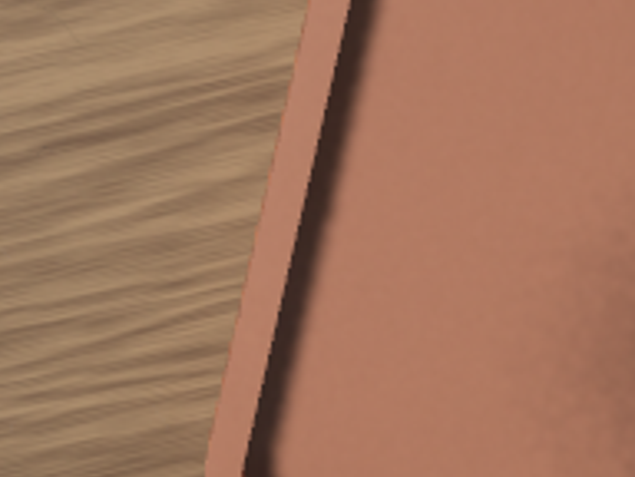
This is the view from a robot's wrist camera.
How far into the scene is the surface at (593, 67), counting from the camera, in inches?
12.5 in.
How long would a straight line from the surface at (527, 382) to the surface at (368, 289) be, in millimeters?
31 mm.
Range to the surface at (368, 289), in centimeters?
32.4 cm.
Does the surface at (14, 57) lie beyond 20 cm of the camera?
Yes.
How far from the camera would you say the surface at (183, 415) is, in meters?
0.330 m.
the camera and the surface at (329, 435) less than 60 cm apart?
Yes.
